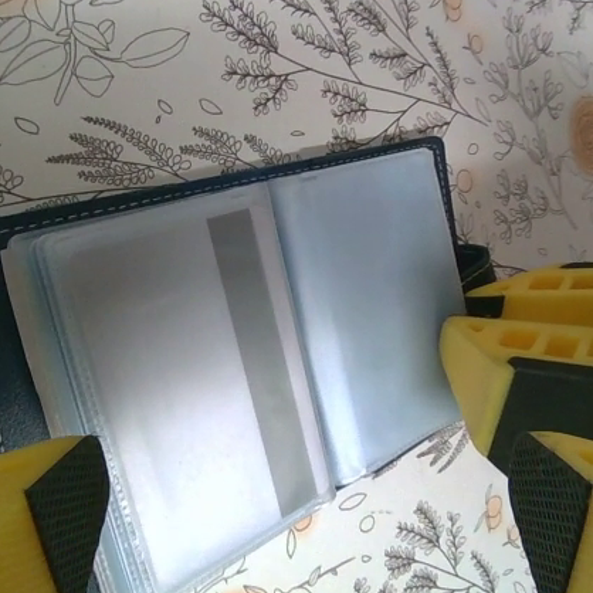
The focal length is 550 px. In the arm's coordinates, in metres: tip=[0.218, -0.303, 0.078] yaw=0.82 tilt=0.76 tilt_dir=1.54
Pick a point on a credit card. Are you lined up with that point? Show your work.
Credit card: pixel (158, 342)
Where the gripper would land if lowered vertically: (185, 401)
Offset right in the picture ≈ -0.006 m
Offset up in the picture ≈ 0.015 m
Picture right, in the arm's axes = (cos(yaw), sin(yaw)) = (cos(0.82), sin(0.82)) = (0.682, 0.731)
Picture up, in the arm's axes = (-sin(yaw), cos(yaw)) = (-0.731, 0.682)
Move = offset right * picture right + offset up * picture up = -0.006 * (0.682, 0.731) + 0.015 * (-0.731, 0.682) = (-0.015, 0.006) m
Goal = tip + move = (0.218, -0.303) + (-0.015, 0.006) = (0.203, -0.297) m
Length of the move = sqrt((-0.015)^2 + 0.006^2) = 0.016 m
Lined up (within 0.02 m)? 0.016 < 0.02, so yes
